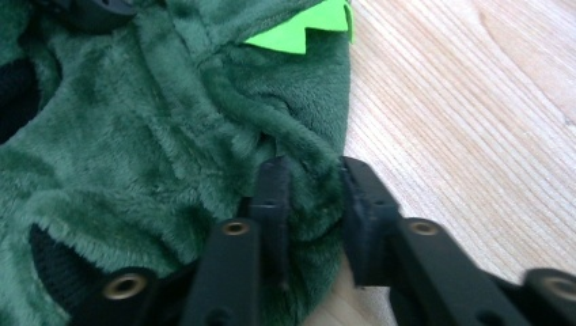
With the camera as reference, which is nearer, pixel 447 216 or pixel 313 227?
pixel 313 227

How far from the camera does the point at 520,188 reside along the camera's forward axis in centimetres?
11.0

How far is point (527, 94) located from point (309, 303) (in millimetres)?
119

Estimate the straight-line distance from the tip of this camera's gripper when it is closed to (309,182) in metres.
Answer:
0.02

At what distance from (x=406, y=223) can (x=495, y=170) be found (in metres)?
0.07

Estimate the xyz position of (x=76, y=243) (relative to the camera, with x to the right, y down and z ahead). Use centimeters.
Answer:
(-5.2, 2.0, 7.3)

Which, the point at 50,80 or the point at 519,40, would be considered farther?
the point at 519,40

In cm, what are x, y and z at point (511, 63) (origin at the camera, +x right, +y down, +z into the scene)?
(9.4, -4.2, 12.3)

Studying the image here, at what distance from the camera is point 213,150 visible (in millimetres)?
93

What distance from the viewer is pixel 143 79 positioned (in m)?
0.10

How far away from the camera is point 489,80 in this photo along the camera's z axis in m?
0.12

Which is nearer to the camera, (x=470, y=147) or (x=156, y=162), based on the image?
(x=156, y=162)

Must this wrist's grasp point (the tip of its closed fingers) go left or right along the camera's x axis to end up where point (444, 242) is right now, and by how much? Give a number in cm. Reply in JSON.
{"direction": "right", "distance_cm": 2.4}

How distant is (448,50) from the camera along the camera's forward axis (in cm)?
12.6

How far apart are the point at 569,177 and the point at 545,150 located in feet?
0.04

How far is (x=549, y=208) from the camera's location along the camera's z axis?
10.7cm

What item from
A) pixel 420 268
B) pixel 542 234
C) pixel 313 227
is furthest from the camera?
pixel 542 234

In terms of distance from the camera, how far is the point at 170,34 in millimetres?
107

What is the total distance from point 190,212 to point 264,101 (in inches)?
1.62

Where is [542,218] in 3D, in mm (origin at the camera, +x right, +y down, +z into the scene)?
(93, 20, 107)

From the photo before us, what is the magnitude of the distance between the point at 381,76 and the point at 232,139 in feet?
0.23

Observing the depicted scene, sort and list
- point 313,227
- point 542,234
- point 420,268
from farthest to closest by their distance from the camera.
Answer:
point 542,234 > point 313,227 > point 420,268

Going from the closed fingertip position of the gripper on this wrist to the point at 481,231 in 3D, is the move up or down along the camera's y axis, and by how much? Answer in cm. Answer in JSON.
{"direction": "down", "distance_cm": 1.9}

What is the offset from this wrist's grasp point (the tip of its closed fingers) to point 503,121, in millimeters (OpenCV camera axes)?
(77, -23, 4)

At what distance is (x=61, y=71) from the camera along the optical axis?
3.92 inches

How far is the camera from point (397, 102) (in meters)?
0.12

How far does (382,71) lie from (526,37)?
64 millimetres
